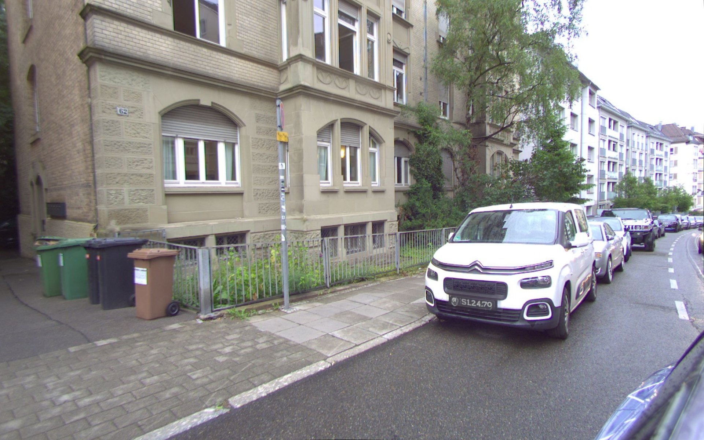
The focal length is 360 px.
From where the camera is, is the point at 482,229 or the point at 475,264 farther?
the point at 482,229

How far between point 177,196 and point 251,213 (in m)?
1.94

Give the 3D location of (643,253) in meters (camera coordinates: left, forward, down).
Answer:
(-11.55, 14.61, 1.28)

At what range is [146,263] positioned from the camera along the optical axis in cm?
486

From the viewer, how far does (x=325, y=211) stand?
10.2 meters

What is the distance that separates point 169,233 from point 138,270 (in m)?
3.17

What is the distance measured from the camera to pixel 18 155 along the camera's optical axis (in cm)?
1429

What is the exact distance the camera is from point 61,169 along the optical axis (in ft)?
30.8

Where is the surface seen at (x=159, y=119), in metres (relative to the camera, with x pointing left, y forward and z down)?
(4.14, 7.75, -2.08)

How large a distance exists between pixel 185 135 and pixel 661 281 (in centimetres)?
1150

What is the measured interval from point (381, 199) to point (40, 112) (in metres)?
10.7

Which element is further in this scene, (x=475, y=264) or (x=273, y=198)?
(x=273, y=198)

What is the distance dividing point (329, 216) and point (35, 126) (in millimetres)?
10765

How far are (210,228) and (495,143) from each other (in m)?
16.2

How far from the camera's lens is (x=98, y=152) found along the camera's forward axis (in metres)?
7.11

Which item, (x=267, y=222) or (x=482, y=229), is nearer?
(x=482, y=229)

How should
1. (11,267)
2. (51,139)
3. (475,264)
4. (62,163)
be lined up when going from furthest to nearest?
(11,267), (51,139), (62,163), (475,264)

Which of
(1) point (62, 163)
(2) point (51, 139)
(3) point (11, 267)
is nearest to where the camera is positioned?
(1) point (62, 163)

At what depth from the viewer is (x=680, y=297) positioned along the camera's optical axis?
6852 millimetres

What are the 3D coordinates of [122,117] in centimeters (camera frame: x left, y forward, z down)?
(458, 718, -197)

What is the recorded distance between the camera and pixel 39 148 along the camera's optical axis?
36.9ft

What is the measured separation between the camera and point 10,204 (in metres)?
19.7

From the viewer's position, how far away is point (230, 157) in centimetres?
948
